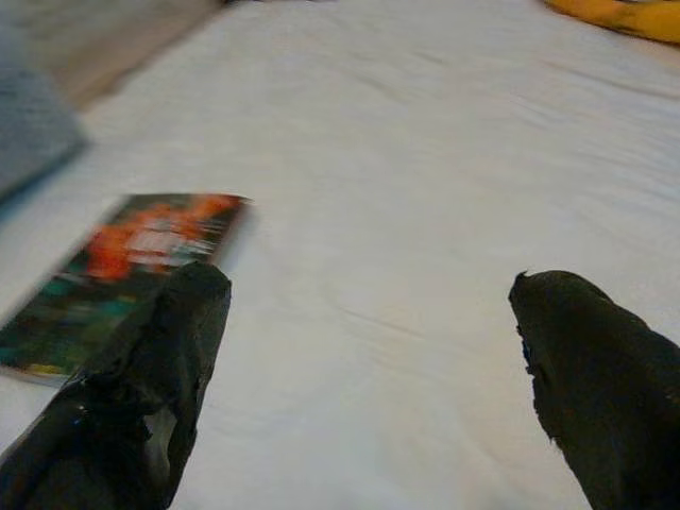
**Question:** Point (154, 444) vs point (610, 240): is the first one nearer the camera?
**Answer:** Yes.

**Question:** Estimate the camera's range to point (325, 66).
**Answer:** 0.648 metres.

**Question:** What's the range from the camera to point (304, 73)?
**Answer:** 0.637 metres.

**Question:** Can you estimate how far point (463, 126) is from point (325, 66)?
**Answer:** 0.275 metres.

**Question:** how far away is point (630, 397) from the camera in this shot
**Answer:** 0.063 metres.

